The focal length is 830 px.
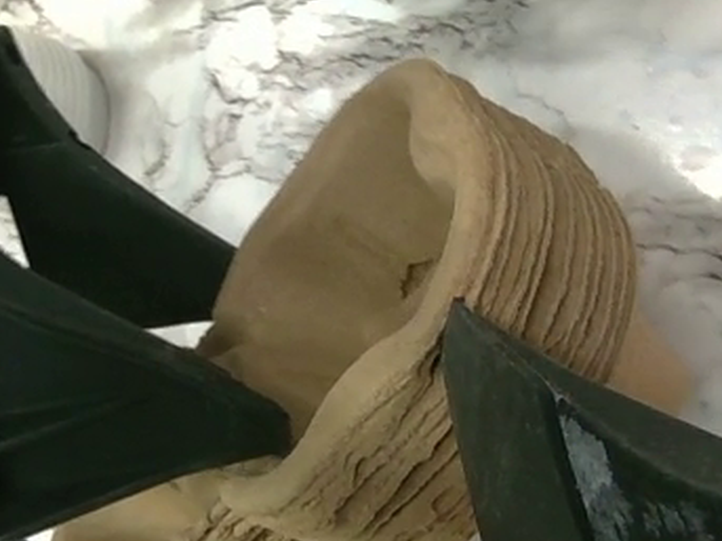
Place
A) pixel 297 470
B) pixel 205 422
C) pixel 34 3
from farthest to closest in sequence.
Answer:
pixel 34 3, pixel 205 422, pixel 297 470

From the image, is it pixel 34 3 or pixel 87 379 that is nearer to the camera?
pixel 87 379

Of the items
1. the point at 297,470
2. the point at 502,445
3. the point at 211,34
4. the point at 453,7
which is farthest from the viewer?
the point at 211,34

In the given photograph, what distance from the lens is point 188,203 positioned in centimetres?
35.9

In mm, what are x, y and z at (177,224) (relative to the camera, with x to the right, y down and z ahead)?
(-56, -14, 247)

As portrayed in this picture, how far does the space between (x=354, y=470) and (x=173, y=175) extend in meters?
0.236

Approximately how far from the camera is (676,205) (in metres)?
0.238

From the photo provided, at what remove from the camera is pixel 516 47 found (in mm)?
267

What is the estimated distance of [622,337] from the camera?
176 mm

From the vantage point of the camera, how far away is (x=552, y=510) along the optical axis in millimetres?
102

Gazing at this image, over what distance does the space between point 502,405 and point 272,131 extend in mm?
229

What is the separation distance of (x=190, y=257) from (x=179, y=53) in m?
0.151

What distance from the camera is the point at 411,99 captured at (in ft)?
0.633

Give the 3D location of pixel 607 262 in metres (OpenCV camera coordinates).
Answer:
(0.048, -0.002, 0.172)

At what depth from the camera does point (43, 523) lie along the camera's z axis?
18.4 centimetres

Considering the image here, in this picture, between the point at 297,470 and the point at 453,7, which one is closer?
the point at 297,470

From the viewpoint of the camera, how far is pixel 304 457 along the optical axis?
6.27 inches

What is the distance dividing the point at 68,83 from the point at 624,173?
25.6 centimetres

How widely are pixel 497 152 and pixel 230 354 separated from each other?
8.6 centimetres

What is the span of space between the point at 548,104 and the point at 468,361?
14.5 cm

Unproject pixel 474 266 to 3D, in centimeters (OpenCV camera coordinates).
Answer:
(2.0, -0.1, 15.4)

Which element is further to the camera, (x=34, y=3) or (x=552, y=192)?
(x=34, y=3)

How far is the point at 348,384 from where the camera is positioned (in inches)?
6.20
